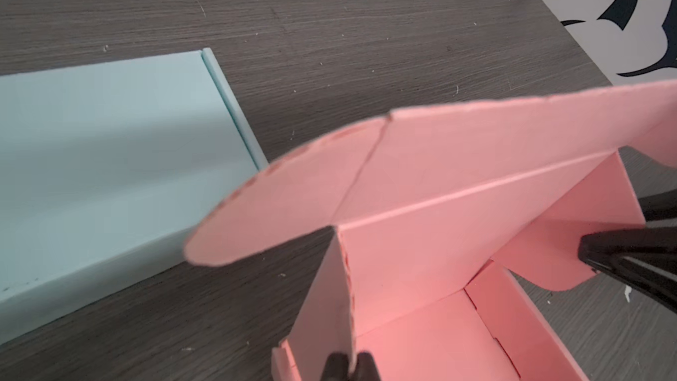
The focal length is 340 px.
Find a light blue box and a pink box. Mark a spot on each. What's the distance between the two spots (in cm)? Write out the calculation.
Light blue box: at (37, 187), depth: about 14.7 cm
Pink box: at (460, 193), depth: about 11.4 cm
Difference in the image plane: about 17.5 cm
Depth difference = 14.7 - 11.4 = 3.3 cm
Distance = sqrt(difference in the image plane^2 + depth difference^2) = sqrt(17.5^2 + 3.3^2) = 17.8 cm
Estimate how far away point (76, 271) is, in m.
0.141
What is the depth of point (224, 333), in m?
0.186
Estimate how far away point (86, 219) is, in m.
0.149
